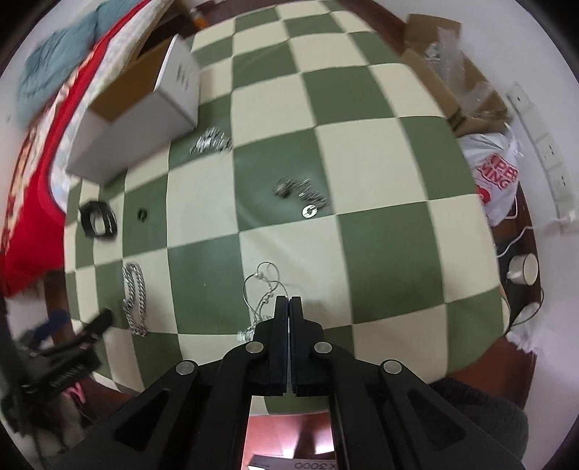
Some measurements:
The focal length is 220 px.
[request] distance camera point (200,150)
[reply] 0.191 meters
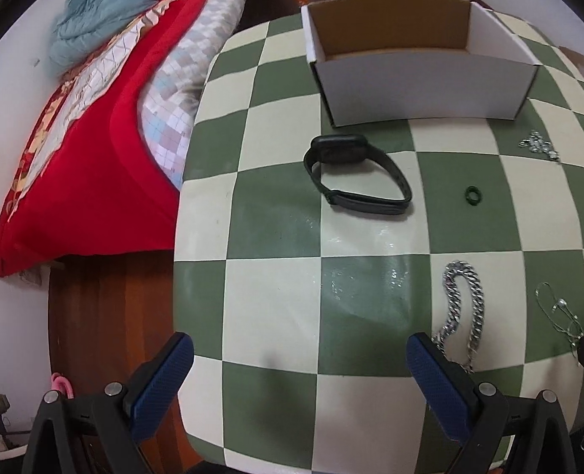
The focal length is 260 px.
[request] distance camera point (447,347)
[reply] 0.132 meters
